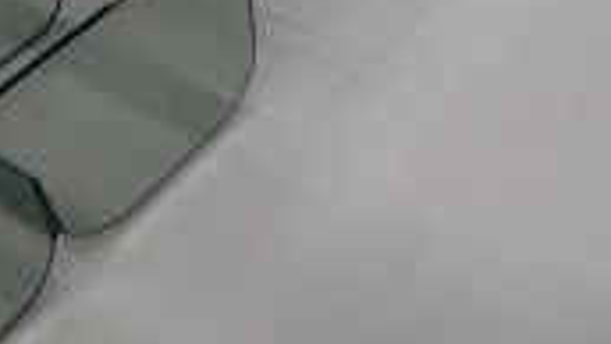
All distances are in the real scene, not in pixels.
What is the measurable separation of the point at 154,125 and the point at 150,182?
0.01 meters

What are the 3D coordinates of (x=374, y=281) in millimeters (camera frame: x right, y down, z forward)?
(13, 21, 143)

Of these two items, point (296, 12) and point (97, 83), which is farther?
point (296, 12)

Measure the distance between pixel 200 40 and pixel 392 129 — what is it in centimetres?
4.6

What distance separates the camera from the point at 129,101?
14.2 cm

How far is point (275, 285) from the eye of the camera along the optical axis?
0.14 m

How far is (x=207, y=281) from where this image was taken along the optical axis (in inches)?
5.68

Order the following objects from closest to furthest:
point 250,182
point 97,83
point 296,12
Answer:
point 97,83, point 250,182, point 296,12

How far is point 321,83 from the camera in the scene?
0.18 m

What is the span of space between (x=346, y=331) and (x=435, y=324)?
0.02 m

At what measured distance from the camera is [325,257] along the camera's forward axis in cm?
14.7

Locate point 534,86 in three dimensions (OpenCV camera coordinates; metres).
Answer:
(0.051, -0.019, 0.176)

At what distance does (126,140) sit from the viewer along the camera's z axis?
14.6 centimetres

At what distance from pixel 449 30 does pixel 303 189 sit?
61mm

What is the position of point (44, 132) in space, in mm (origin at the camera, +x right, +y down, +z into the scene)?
(-43, -6, 127)

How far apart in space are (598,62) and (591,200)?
4.2 centimetres

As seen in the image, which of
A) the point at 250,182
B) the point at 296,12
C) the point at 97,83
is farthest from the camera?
the point at 296,12

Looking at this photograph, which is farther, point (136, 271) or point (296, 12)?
point (296, 12)

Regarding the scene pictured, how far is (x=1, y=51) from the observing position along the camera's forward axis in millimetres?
191

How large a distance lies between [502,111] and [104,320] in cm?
9.5

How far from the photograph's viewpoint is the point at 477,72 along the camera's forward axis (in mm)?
180

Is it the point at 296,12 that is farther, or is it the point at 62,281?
the point at 296,12

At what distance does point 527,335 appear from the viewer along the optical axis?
0.13 meters
